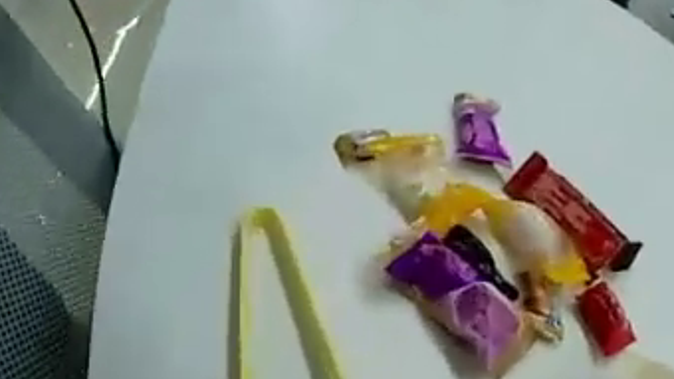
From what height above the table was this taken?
around 0.167 meters
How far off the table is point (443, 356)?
around 0.000 meters
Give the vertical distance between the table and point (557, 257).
around 0.017 meters
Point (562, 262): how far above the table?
around 0.016 meters
